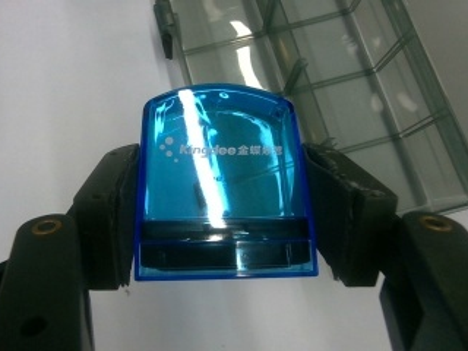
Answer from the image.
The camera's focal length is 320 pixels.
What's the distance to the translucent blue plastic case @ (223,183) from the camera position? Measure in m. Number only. 0.086
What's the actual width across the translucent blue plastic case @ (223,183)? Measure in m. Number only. 0.048
